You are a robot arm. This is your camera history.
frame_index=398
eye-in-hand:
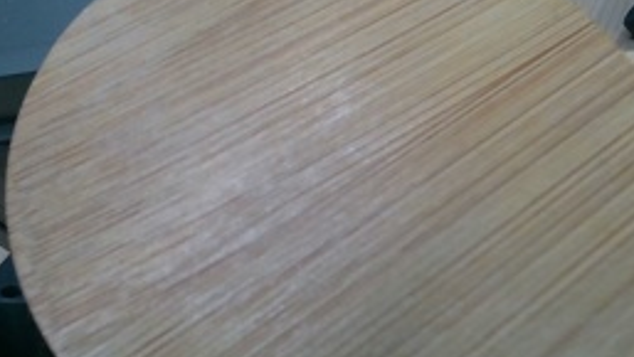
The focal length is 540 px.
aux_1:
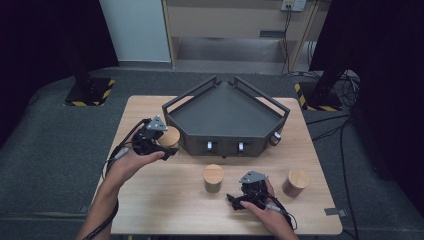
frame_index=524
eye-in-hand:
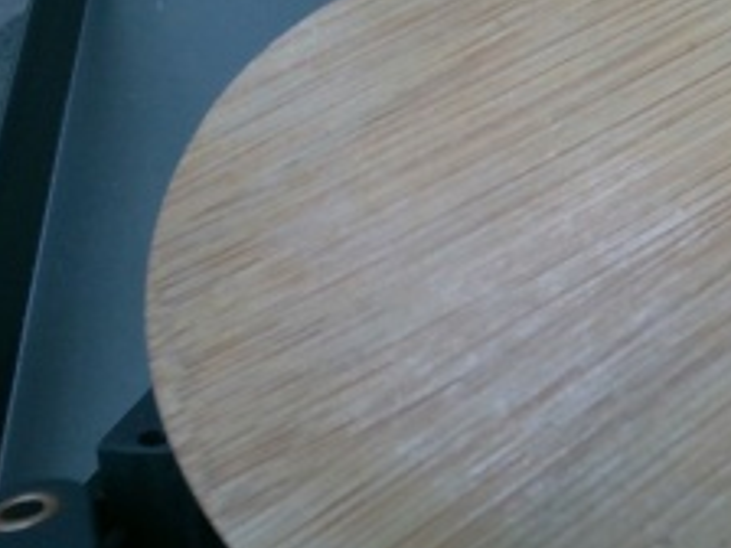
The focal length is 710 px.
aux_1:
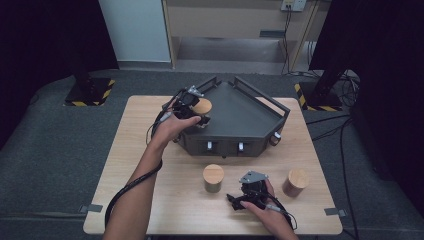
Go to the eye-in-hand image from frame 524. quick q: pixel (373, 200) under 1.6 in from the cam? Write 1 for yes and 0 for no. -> 0
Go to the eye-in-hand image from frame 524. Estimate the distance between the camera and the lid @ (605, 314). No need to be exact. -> Around 2 in
